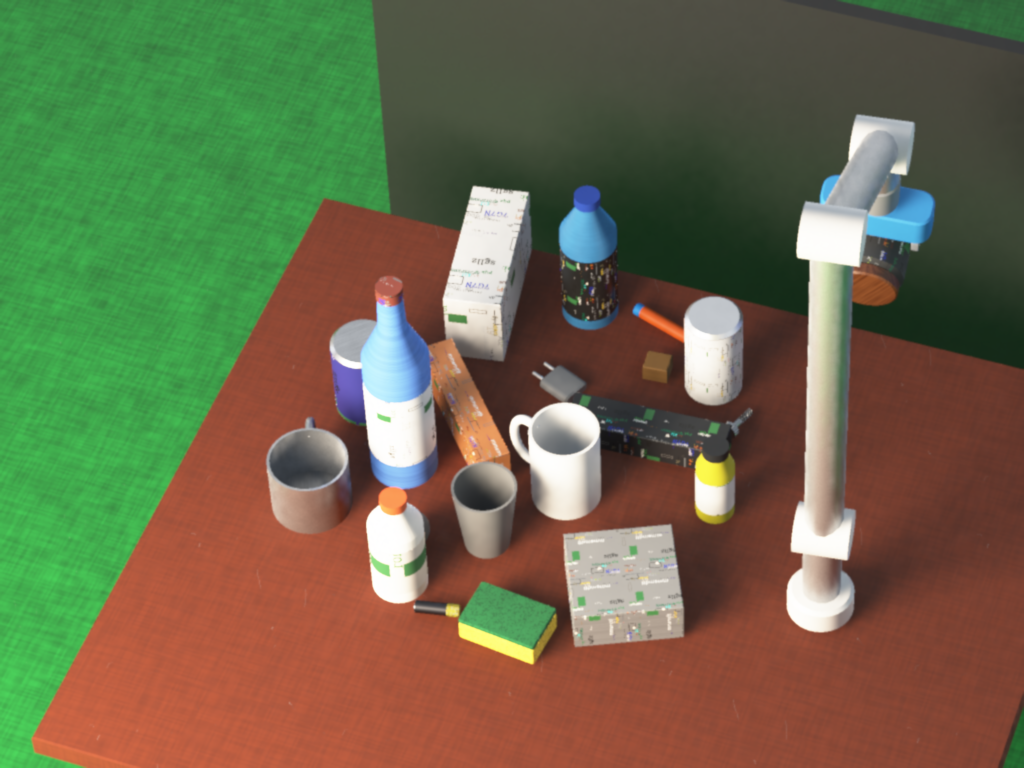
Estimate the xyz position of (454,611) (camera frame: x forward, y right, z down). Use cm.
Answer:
(415.0, -6.3, 25.0)

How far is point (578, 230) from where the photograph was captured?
431.8 cm

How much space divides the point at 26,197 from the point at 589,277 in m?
1.47

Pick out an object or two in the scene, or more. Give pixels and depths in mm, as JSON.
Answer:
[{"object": "bottle", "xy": [398, 394], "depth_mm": 4156}, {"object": "mug", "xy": [309, 480], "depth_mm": 4289}]

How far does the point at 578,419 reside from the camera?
13.852 ft

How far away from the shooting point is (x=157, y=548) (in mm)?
4238

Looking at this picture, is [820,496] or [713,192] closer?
[820,496]

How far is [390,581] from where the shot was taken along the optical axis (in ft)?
13.61

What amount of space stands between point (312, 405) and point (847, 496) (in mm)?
628

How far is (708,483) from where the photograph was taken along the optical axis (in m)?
4.18

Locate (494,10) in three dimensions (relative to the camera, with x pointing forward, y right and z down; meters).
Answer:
(4.543, -0.021, -0.450)

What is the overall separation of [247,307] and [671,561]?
4.692 feet

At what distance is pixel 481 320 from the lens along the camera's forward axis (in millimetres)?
4351

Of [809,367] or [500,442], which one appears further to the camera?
[500,442]

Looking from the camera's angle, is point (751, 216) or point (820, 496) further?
point (751, 216)

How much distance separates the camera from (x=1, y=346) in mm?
5383

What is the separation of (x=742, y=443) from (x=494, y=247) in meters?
0.37

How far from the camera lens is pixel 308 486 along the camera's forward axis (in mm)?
4283
